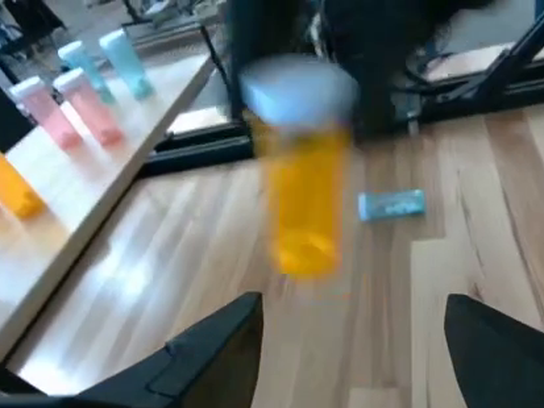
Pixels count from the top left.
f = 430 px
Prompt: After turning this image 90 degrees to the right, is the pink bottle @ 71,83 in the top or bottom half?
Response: top

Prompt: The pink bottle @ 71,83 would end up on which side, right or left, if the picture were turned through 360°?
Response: left

